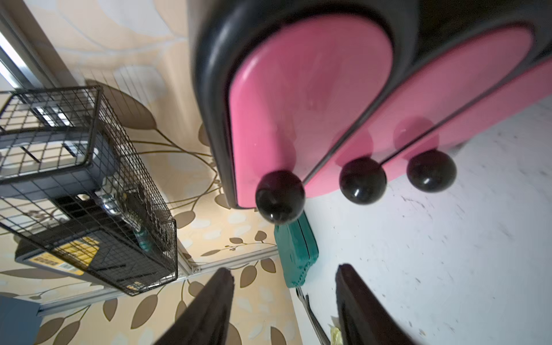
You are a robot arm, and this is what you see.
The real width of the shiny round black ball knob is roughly 1.1 inches.
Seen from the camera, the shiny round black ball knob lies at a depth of 4.0 inches.
